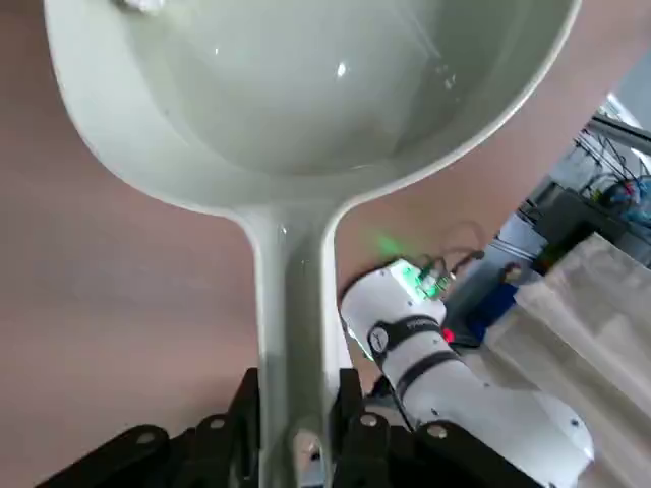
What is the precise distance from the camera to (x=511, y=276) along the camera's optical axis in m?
2.079

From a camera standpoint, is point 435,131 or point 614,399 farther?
point 614,399

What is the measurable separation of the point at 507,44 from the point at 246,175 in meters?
0.124

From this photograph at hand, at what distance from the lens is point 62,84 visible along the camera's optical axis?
0.508 feet

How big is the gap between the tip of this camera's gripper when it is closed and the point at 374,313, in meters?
0.520

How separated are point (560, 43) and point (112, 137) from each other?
0.554ft

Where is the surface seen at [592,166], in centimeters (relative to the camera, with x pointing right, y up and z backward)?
(123.1, 36.9, -180.9)

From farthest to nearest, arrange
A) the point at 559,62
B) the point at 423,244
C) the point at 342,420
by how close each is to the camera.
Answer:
the point at 423,244, the point at 559,62, the point at 342,420

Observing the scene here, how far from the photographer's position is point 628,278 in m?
1.120

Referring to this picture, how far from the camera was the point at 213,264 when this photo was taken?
57.4 cm

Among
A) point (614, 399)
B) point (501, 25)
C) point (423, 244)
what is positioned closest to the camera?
point (501, 25)

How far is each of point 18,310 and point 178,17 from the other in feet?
1.617

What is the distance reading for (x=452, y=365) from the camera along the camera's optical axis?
22.35 inches

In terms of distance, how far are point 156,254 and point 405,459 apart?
1.640ft

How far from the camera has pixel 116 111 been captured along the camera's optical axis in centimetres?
17.0

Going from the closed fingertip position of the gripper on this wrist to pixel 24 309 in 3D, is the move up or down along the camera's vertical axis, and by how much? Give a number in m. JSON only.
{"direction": "down", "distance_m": 0.028}

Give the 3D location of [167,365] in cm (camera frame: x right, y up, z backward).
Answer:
(-26.9, -20.2, -66.1)

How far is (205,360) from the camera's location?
2.257 feet

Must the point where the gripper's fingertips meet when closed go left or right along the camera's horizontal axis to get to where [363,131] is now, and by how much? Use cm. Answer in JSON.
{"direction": "right", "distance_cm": 2.6}

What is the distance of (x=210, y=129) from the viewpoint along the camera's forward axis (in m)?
0.191

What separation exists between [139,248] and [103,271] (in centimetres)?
5.8

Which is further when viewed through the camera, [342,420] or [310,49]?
[310,49]

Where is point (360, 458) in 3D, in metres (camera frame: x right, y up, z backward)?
(0.007, -0.047, -0.086)

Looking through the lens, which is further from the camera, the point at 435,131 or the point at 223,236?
the point at 223,236

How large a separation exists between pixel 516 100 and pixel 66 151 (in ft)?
1.465

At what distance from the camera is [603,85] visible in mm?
648

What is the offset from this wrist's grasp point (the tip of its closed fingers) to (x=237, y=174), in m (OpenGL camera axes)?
(-0.033, 0.088, -0.027)
